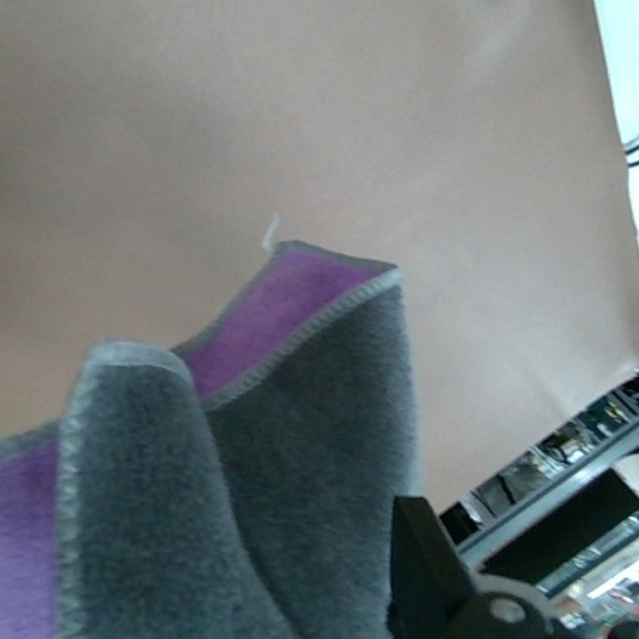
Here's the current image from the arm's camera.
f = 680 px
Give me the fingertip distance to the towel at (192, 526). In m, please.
roughly 0.006 m

